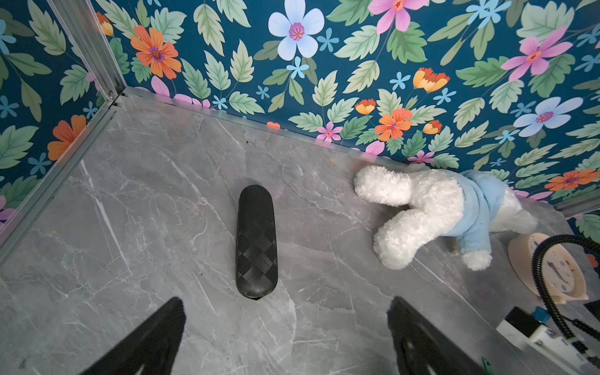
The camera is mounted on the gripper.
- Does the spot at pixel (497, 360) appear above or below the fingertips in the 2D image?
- The spot at pixel (497, 360) appears below the fingertips in the 2D image.
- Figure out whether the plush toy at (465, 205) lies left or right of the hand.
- Pretty sure it's right.
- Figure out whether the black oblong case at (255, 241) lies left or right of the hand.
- Pretty sure it's left.
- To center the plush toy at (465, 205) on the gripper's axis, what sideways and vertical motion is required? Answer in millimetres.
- The sideways and vertical offset from the gripper's axis to the plush toy at (465, 205) is 296 millimetres right and 95 millimetres down.
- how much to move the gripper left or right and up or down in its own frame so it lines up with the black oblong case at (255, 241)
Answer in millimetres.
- The in-plane displacement from the gripper axis to the black oblong case at (255, 241) amounts to 52 millimetres left and 117 millimetres down.
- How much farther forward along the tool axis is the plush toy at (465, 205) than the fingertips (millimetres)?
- Roughly 240 millimetres.
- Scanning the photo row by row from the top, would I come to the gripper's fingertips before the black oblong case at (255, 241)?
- No.
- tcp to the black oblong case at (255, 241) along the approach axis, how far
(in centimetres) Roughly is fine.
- The black oblong case at (255, 241) is 18 centimetres ahead.
